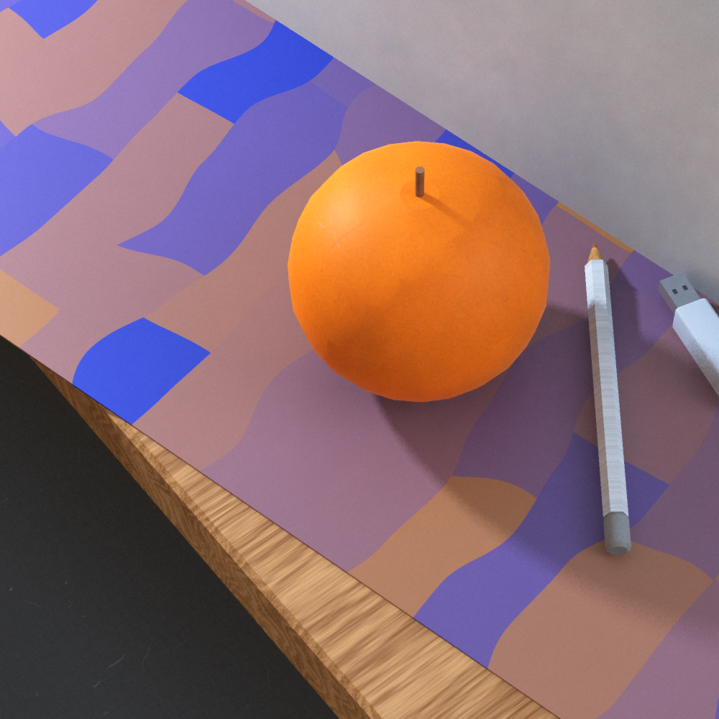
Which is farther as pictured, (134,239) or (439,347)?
(134,239)

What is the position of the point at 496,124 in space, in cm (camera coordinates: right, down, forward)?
(4.4, -7.5, 62.3)

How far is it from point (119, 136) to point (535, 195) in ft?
0.46

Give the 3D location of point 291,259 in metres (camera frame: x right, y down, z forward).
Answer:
(-0.019, -0.029, 0.559)

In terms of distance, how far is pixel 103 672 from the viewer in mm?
1461

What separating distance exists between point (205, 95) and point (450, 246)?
6.18 inches

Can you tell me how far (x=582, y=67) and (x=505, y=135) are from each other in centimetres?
5.5

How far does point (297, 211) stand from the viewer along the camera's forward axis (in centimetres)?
62.6

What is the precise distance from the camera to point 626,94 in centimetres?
56.7

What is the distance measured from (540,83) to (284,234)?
95mm

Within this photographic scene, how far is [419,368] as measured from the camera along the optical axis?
1.776ft

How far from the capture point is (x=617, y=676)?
0.53 metres

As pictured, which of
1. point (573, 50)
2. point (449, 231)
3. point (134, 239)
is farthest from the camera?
point (134, 239)

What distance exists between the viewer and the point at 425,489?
1.855 feet

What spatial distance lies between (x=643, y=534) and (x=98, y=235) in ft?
0.65

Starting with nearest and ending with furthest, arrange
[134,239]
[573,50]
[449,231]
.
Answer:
1. [449,231]
2. [573,50]
3. [134,239]

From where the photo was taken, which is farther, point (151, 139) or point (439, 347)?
point (151, 139)

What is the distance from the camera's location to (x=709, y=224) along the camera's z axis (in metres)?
0.58

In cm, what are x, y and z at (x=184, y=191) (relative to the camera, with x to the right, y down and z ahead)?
(-5.7, -5.4, 63.2)

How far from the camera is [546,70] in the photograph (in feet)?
1.92

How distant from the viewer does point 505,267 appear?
538 mm

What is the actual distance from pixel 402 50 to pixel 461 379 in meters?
0.14
